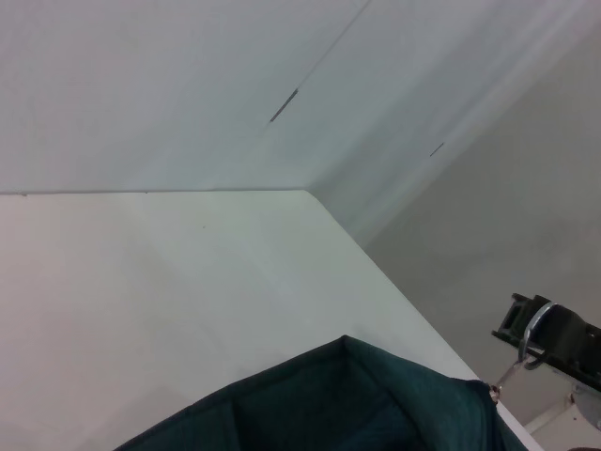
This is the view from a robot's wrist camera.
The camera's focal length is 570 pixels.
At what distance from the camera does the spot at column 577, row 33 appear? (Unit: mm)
1219 mm.
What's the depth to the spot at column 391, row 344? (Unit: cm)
68.9 cm.
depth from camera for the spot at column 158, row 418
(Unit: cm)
36.1 cm.
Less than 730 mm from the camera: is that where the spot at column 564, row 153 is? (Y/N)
N.
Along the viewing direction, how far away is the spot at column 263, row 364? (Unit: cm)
48.0 cm.
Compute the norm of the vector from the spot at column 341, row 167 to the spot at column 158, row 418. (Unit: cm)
56.8 cm.
